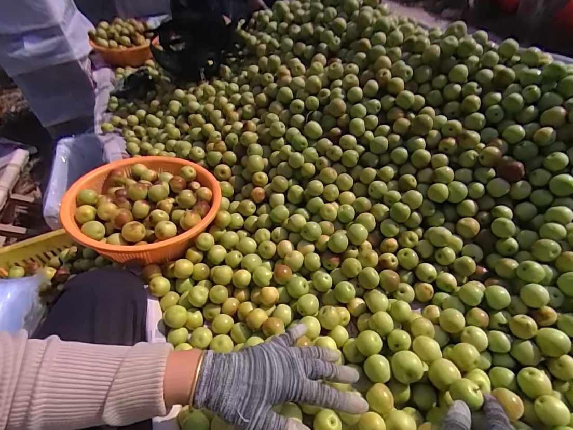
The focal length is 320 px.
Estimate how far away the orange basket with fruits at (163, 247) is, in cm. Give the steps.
Endpoints: (59, 208), (220, 207)
Physical size ≈ 31.1 cm
Size in pixels = √((220 − 59)² + (208 − 207)²) = 161 px
Distance = focal length × physical size / size in pixels = 320 × 31.1 / 161 = 61.8 cm
